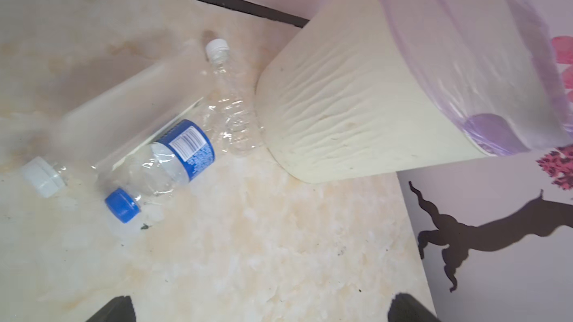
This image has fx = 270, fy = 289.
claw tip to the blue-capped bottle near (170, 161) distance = 209 millimeters
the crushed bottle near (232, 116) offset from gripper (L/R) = Left: 35 millimeters
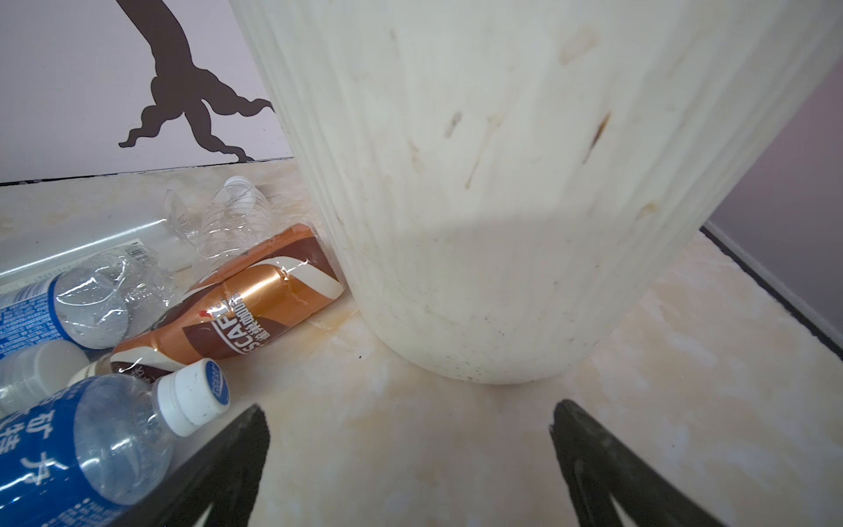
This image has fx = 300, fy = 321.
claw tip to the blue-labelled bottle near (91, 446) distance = 136 millimeters
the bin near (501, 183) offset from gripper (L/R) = Right: 27 millimeters
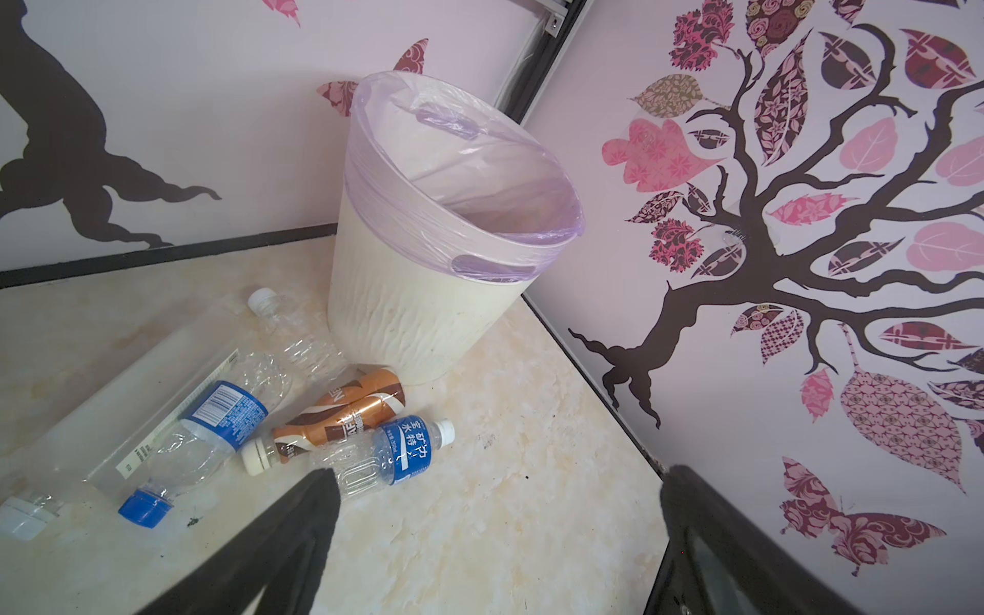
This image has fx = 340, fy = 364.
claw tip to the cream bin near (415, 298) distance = 269 millimeters
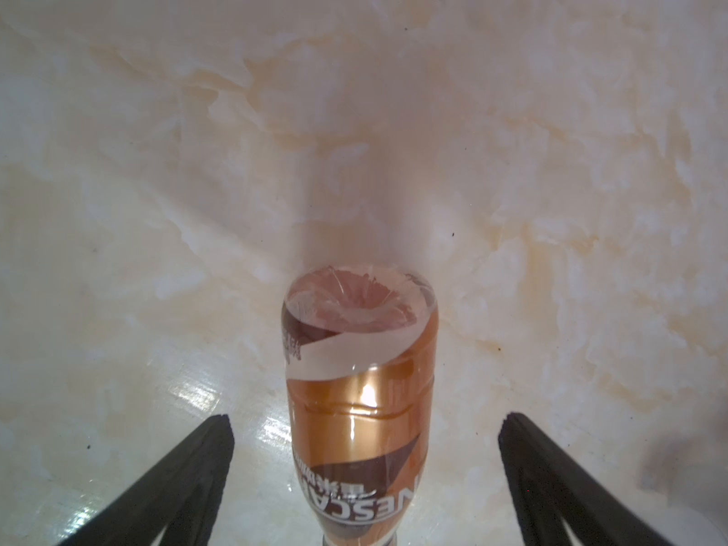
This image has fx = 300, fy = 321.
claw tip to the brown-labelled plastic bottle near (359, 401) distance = 10 millimeters
